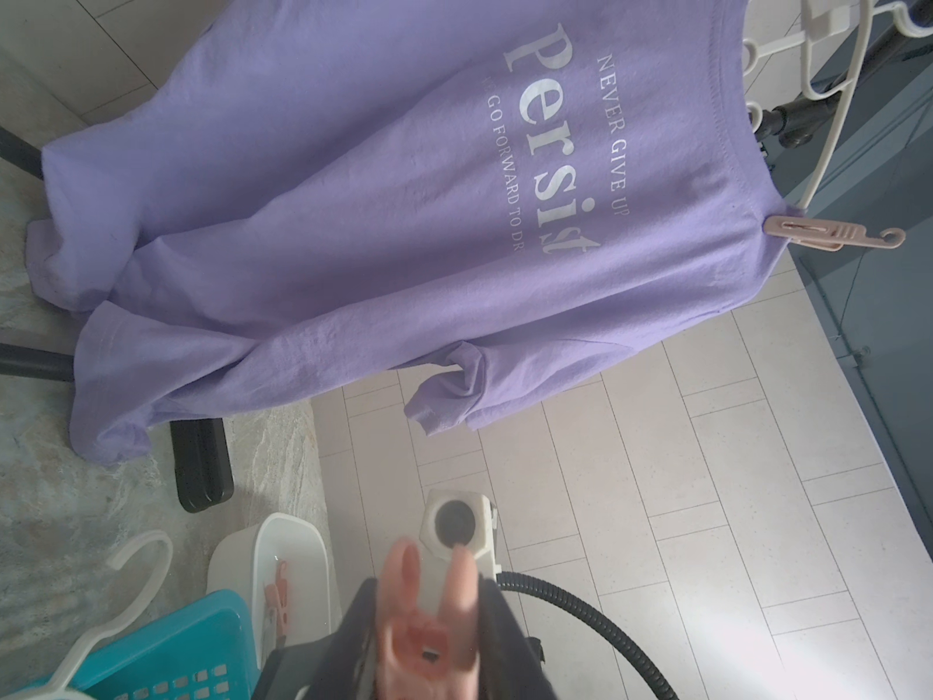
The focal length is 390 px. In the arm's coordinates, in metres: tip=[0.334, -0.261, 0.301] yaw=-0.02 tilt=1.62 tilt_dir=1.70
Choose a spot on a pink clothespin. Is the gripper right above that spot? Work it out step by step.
Pink clothespin: pixel (425, 630)
Where the gripper would land: (429, 588)
Offset right in the picture: about -0.005 m
Offset up in the picture: about -0.015 m
Picture right, in the arm's axes = (cos(yaw), sin(yaw)) = (cos(-0.02), sin(-0.02)) = (1.000, -0.020)
Picture up, in the arm's axes = (-sin(yaw), cos(yaw)) = (0.020, 1.000)
Move = offset right * picture right + offset up * picture up = -0.005 * (1.000, -0.020) + (-0.015) * (0.020, 1.000) = (-0.005, -0.015) m
Target = tip + move = (0.334, -0.261) + (-0.005, -0.015) = (0.329, -0.276) m
Distance to move = sqrt((-0.005)^2 + (-0.015)^2) = 0.016 m
Lined up (within 0.02 m)? 0.016 < 0.02, so yes
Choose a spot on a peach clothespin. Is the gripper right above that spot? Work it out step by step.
Peach clothespin: pixel (830, 235)
Where the gripper would land: (429, 588)
Offset right in the picture: about 0.028 m
Offset up in the picture: about 0.253 m
Picture right, in the arm's axes = (cos(yaw), sin(yaw)) = (cos(-0.02), sin(-0.02)) = (1.000, -0.020)
Picture up, in the arm's axes = (-sin(yaw), cos(yaw)) = (0.020, 1.000)
Move = offset right * picture right + offset up * picture up = 0.028 * (1.000, -0.020) + 0.253 * (0.020, 1.000) = (0.033, 0.252) m
Target = tip + move = (0.334, -0.261) + (0.033, 0.252) = (0.367, -0.009) m
Distance to move = sqrt(0.033^2 + 0.252^2) = 0.254 m
Lined up (within 0.02 m)? 0.254 >= 0.02, so no
